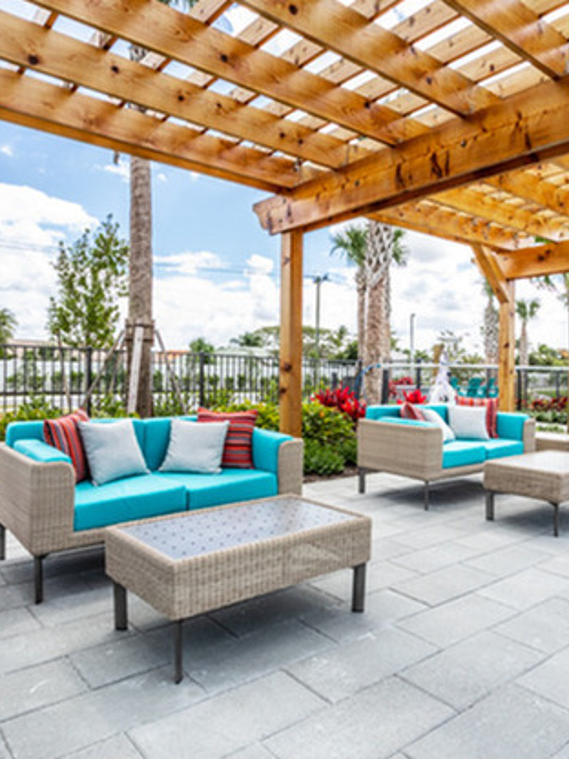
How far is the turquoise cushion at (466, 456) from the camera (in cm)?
473.4
